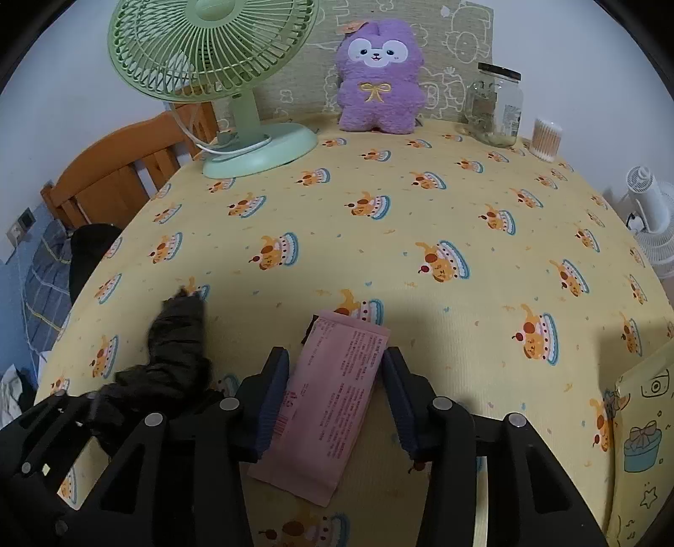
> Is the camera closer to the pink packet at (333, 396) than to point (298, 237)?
yes
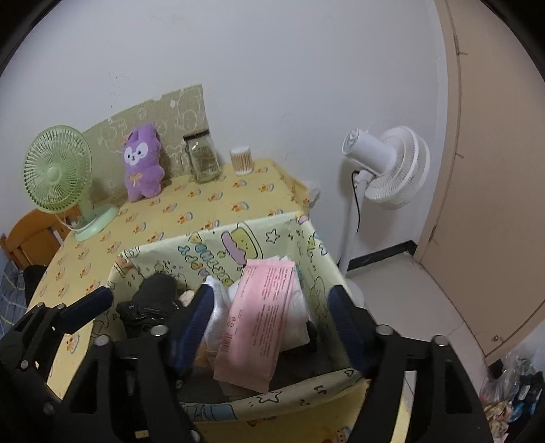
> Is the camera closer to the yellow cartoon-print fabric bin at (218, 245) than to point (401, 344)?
no
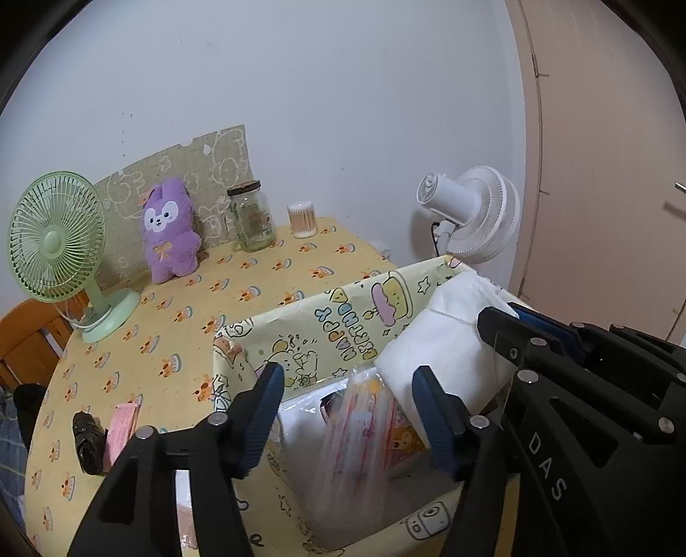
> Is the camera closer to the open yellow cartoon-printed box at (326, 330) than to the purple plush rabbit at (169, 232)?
yes
